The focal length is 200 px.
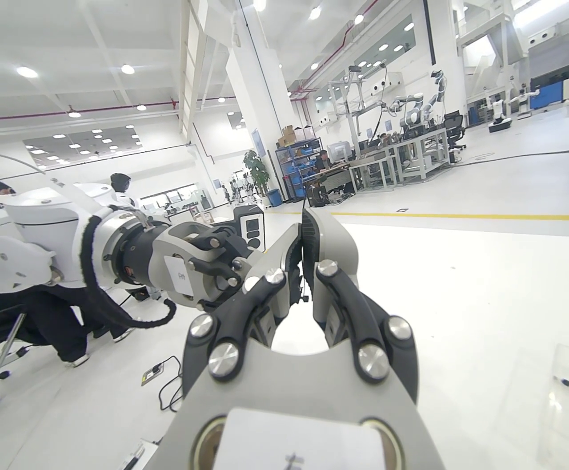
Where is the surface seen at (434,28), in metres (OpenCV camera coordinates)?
(3.595, -5.153, 5.338)

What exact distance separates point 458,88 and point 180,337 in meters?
8.017

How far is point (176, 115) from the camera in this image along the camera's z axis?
701.4 cm

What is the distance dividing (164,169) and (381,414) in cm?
826.7

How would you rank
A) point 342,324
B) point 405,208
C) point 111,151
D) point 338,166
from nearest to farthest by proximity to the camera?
point 342,324
point 405,208
point 338,166
point 111,151

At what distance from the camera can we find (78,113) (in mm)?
5532

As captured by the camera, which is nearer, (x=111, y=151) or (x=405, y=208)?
(x=405, y=208)

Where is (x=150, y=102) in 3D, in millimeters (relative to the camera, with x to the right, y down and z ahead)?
(-5004, -3890, 6551)

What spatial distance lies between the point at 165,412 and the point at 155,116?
836.8 centimetres

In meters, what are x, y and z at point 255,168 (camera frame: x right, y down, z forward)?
(-1.287, -1.439, 5.548)

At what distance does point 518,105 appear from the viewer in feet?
17.625

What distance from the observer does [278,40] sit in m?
5.399

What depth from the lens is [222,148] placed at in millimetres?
6949

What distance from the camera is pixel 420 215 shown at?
2402mm

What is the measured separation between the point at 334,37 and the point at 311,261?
8.161 metres

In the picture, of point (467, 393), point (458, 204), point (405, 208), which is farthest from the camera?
point (405, 208)

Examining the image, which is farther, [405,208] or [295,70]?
[295,70]

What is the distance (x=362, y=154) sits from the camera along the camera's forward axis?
441.2 centimetres

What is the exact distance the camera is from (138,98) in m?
6.241

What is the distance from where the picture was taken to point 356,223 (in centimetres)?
282.3

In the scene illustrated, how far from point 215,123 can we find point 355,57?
5.128 metres

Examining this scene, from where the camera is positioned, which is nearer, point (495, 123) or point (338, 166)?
point (338, 166)

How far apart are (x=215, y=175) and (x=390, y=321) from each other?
25.285ft
